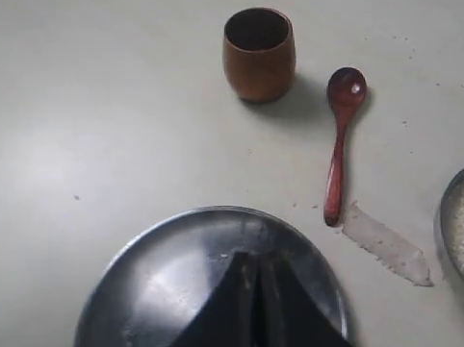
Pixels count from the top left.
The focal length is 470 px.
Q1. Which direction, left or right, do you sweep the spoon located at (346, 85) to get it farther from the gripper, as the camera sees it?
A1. right

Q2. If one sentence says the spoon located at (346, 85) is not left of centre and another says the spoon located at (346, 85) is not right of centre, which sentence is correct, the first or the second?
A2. the first

